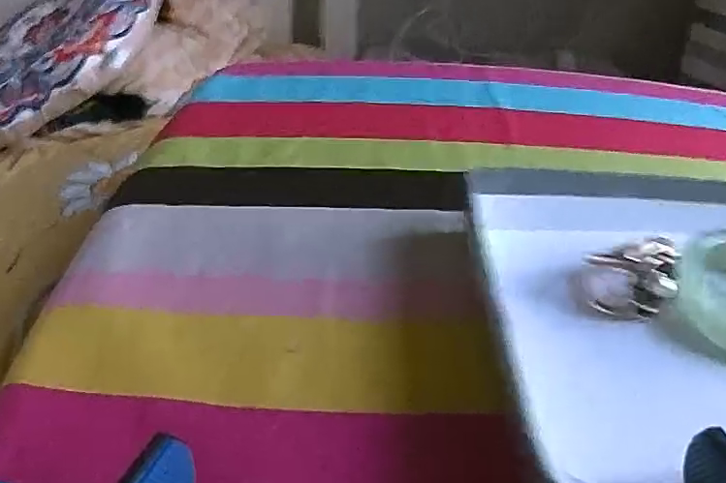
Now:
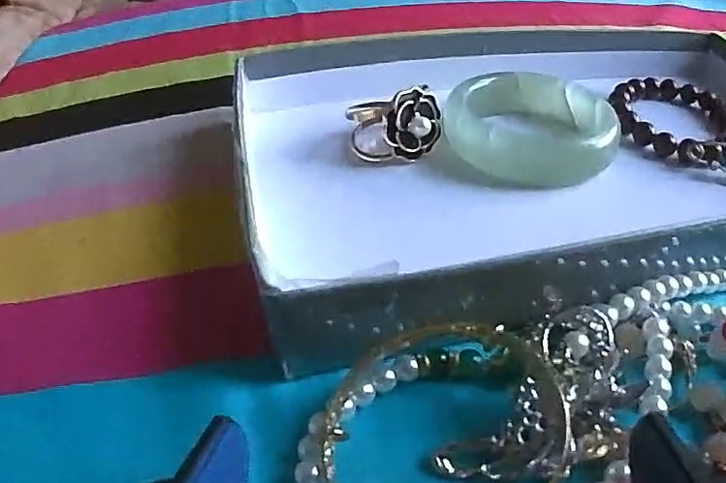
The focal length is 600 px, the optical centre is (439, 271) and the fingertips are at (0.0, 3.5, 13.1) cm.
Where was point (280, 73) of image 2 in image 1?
[512, 191]
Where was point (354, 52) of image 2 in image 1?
[592, 185]
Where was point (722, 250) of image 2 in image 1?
out of view
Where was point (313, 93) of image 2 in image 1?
[544, 221]
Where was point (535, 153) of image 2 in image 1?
out of view
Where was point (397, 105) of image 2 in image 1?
[643, 262]
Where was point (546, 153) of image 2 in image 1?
out of view
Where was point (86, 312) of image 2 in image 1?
[302, 437]
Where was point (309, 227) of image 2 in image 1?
[564, 391]
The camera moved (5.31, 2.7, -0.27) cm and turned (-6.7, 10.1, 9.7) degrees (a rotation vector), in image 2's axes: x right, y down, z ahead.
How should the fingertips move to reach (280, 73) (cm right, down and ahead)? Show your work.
In image 1: (512, 191)
Lens distortion: too large to triangulate
Depth by eye ≈ 27.2 cm
Right of the camera ≈ -7.7 cm
Down from the camera ≈ -9.6 cm
From the fingertips = (right, down, depth) − fingertips = (-7.7, -9.6, 27.2) − (0.0, 3.5, 13.1) = (-7.7, -13.1, 14.1) cm
Is that point where the fingertips would close? no
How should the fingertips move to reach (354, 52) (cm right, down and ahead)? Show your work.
In image 1: (592, 185)
Lens distortion: too large to triangulate
Depth by eye ≈ 28.1 cm
Right of the camera ≈ -4.2 cm
Down from the camera ≈ -10.9 cm
From the fingertips = (right, down, depth) − fingertips = (-4.2, -10.9, 28.1) − (0.0, 3.5, 13.1) = (-4.2, -14.4, 15.0) cm
Is that point where the fingertips would close? no
